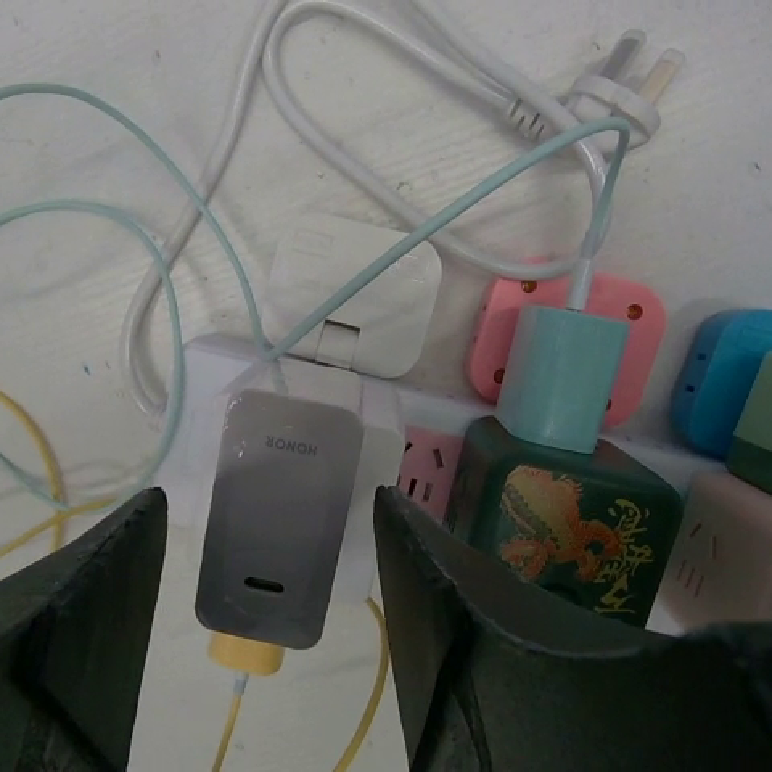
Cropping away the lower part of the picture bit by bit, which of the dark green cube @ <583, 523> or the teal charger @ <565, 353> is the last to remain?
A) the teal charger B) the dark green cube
A
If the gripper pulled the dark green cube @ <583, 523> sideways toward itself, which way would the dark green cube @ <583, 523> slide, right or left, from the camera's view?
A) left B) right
A
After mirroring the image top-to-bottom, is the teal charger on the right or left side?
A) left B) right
B
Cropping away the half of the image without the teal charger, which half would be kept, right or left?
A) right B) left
A
